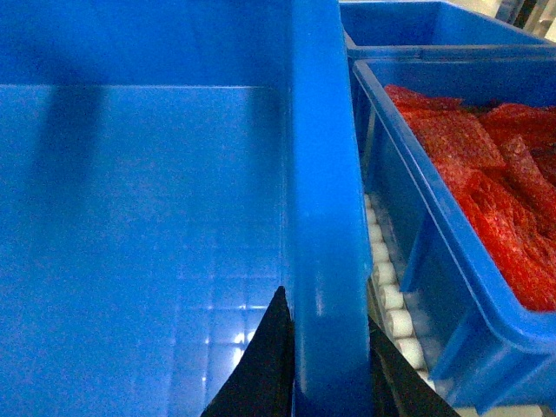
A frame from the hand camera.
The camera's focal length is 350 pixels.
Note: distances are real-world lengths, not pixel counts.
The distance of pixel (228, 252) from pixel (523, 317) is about 7 inches.
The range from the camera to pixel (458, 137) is 19 inches.
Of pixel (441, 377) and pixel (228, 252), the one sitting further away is pixel (441, 377).
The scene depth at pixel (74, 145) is 11 inches.
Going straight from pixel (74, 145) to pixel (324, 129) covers 10 inches.
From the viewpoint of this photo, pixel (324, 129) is 4 inches away.
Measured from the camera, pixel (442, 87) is 22 inches away.
